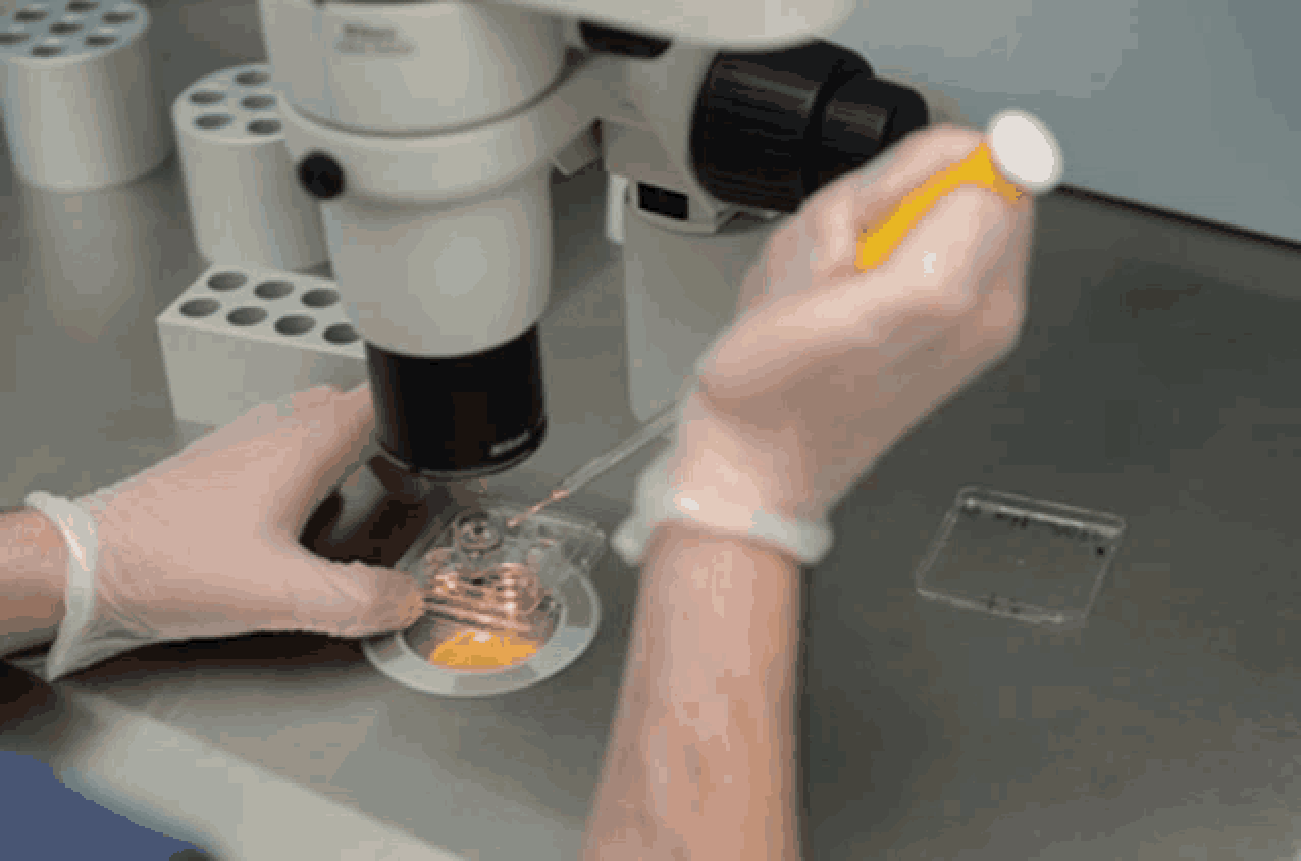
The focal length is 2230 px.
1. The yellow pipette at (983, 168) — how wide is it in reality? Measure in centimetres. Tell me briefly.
2.1 cm or so.
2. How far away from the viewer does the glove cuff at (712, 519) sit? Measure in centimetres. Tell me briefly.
Close to 80.1 cm.
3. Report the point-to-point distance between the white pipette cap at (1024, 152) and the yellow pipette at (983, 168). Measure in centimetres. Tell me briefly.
I get 1.6 cm.
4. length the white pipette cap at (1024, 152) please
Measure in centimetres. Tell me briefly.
Approximately 3.2 cm.
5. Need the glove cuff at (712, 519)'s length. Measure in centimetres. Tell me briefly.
Maybe 7.3 cm.
